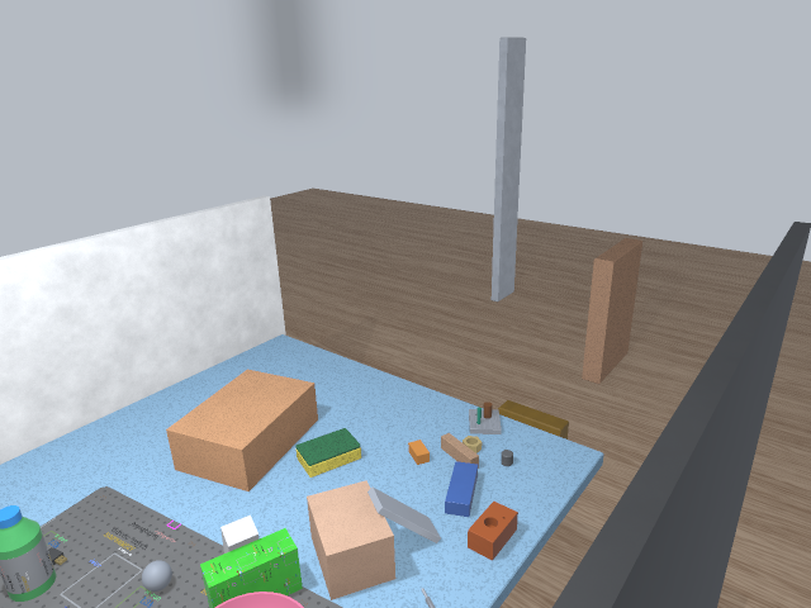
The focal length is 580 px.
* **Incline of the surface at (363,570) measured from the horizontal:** 90 degrees
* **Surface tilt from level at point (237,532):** 12 degrees
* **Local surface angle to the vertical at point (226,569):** 90 degrees
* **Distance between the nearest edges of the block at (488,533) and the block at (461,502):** 3.1 centimetres
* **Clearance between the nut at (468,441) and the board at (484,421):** 3.0 centimetres
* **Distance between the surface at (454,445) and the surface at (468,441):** 5.0 centimetres
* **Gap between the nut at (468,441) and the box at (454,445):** 1.0 centimetres
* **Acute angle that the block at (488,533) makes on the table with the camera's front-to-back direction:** 38 degrees
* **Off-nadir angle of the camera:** 67 degrees
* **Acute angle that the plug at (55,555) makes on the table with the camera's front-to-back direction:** 63 degrees
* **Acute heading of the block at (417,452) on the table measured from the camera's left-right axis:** 69 degrees
